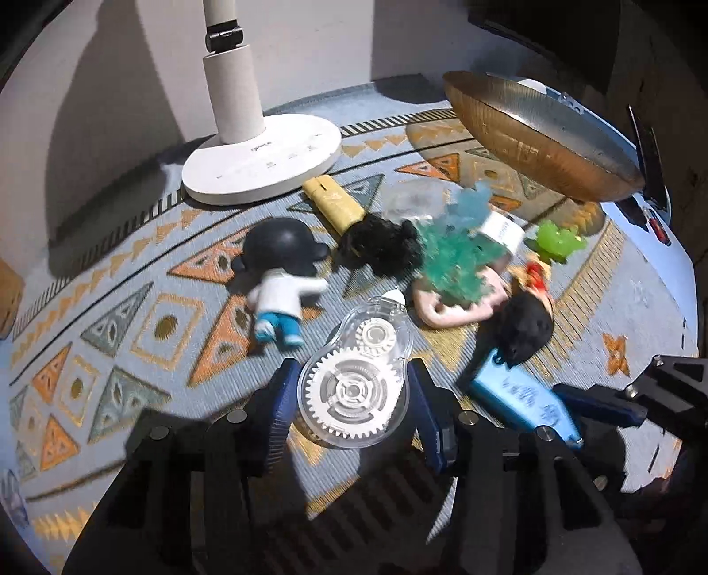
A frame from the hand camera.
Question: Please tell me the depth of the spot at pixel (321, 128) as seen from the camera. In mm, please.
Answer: 230 millimetres.

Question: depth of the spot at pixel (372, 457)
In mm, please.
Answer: 105 millimetres.

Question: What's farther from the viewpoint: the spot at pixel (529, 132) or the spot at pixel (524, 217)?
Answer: The spot at pixel (524, 217).

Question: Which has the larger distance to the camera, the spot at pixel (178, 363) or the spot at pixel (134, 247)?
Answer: The spot at pixel (134, 247).

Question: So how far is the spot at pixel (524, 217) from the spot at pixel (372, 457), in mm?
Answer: 211 millimetres.

